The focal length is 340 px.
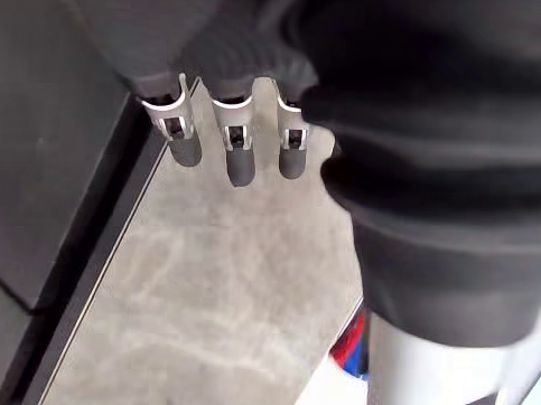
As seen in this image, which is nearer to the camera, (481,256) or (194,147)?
(481,256)

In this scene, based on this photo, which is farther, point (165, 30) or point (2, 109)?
point (2, 109)

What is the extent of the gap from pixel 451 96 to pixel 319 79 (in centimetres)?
2.5

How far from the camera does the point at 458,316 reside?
6.0 cm

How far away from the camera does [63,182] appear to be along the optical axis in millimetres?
232

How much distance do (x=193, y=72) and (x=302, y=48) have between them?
3.5 centimetres

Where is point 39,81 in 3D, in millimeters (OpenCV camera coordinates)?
(-158, -83, 244)

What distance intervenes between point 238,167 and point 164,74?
77 mm

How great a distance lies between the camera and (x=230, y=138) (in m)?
0.150

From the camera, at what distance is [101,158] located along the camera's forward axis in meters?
0.223

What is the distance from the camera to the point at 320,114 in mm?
61

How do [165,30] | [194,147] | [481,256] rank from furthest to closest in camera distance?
[194,147], [165,30], [481,256]

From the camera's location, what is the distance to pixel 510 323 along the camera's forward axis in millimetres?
58

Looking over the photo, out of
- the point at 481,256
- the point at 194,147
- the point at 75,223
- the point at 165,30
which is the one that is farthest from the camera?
the point at 75,223

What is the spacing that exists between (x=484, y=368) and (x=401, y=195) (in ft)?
0.136

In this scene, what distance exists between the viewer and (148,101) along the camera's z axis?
0.436ft

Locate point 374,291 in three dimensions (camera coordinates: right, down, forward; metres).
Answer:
(0.021, 0.018, 0.068)

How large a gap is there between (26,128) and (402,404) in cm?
28.1

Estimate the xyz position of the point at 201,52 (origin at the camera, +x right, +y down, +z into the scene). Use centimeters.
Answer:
(-1.5, -3.3, 7.8)

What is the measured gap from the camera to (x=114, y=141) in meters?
0.220

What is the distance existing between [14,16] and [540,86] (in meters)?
0.328

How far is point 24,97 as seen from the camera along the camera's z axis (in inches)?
9.77

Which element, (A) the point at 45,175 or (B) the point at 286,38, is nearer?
(B) the point at 286,38
